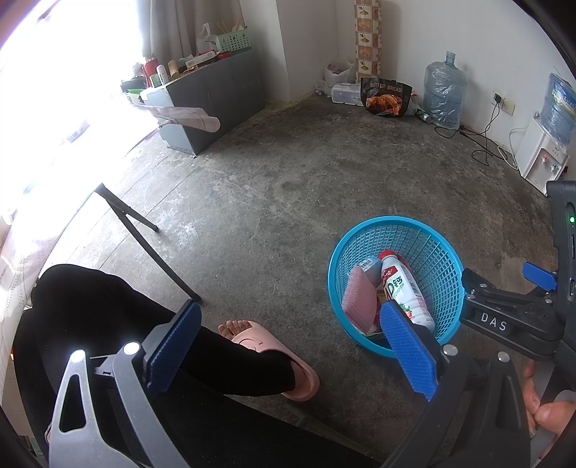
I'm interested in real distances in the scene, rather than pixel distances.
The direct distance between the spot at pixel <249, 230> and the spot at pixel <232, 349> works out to 42.9cm.
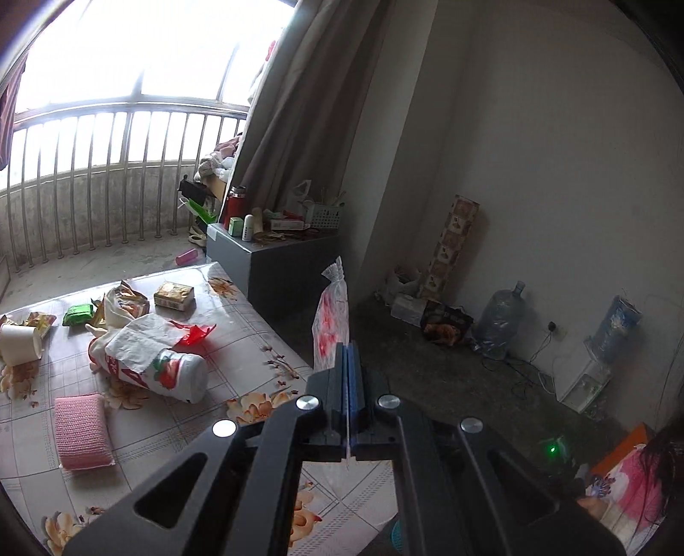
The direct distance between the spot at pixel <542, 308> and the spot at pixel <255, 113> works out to 184.6cm.
